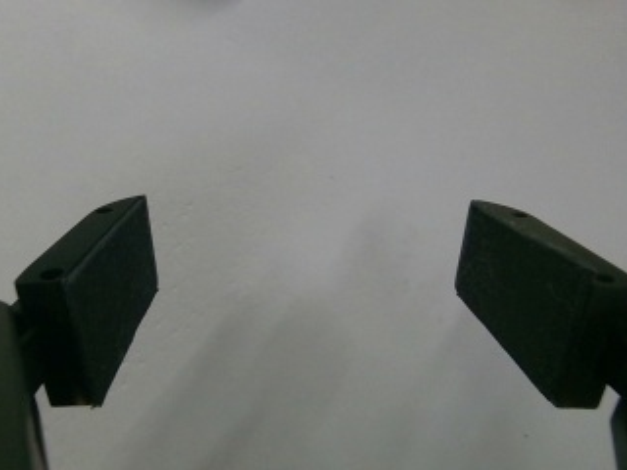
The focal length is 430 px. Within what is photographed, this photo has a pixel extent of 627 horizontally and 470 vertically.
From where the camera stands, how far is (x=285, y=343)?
135 millimetres

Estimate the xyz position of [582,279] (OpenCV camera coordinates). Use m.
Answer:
(0.045, 0.007, 0.075)

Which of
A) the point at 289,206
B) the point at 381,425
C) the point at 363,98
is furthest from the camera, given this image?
the point at 363,98

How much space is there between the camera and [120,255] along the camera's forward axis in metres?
0.085

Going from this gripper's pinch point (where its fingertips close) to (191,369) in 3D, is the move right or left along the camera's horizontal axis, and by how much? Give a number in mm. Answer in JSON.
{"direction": "left", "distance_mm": 34}

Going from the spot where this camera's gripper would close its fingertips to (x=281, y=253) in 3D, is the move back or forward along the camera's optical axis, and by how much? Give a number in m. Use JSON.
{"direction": "forward", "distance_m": 0.041}

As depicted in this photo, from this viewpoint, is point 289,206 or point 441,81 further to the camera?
point 441,81

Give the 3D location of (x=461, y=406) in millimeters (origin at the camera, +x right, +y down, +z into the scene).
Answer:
(43, 50, 128)

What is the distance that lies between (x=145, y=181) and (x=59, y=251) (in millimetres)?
93

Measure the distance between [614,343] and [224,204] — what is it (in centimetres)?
12.1

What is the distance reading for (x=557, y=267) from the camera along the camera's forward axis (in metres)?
0.080

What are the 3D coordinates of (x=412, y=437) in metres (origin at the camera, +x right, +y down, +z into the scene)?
(0.028, 0.058, 0.124)

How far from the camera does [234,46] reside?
19.6cm

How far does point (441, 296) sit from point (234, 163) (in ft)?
0.298

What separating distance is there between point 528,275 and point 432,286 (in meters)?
0.059

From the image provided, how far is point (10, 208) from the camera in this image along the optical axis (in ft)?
0.513

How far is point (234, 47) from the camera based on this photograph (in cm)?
19.6

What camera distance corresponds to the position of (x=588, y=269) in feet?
0.244

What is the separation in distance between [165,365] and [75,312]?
0.069 meters

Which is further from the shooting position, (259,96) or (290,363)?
(259,96)

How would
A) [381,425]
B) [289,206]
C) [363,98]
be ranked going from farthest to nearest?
[363,98] > [289,206] > [381,425]

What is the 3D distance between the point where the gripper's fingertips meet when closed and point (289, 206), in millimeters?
51

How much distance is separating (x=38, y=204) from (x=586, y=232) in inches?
7.96

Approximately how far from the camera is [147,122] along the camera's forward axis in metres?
0.176

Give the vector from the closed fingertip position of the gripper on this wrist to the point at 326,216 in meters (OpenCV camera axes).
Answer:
(0.009, -0.002, 0.048)

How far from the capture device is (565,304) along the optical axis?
0.078 meters

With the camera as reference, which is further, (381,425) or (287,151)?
(287,151)
